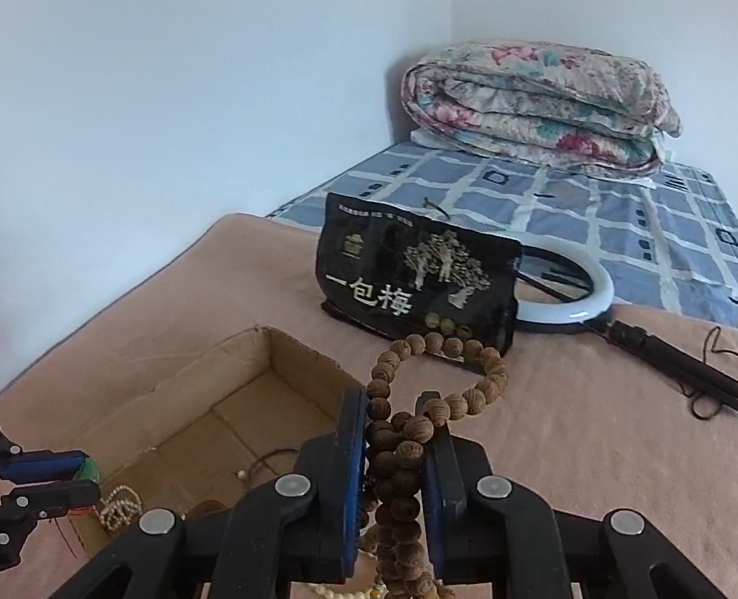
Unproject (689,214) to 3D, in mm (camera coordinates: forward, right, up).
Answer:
(854, 782, 203)

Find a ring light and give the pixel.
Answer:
[567,290]

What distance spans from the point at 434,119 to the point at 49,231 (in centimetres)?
96.5

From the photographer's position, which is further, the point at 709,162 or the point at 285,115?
the point at 709,162

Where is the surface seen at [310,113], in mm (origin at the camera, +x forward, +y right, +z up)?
(877, -127, 396)

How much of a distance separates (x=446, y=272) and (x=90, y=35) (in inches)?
21.48

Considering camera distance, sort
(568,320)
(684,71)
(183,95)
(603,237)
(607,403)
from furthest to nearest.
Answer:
(684,71), (603,237), (183,95), (568,320), (607,403)

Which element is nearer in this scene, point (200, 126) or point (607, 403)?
point (607, 403)

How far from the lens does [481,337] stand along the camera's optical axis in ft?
1.414

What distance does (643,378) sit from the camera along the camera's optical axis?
1.412 feet

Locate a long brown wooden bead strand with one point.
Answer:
(402,476)

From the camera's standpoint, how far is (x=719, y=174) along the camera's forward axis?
3.816 feet

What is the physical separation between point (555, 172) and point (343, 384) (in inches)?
36.05

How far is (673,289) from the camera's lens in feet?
1.941

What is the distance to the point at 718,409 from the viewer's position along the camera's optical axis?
374mm

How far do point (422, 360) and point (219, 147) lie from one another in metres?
0.503

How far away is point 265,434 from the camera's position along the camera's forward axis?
392 millimetres

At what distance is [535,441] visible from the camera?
38.0cm

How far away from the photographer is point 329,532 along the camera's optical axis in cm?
7.1
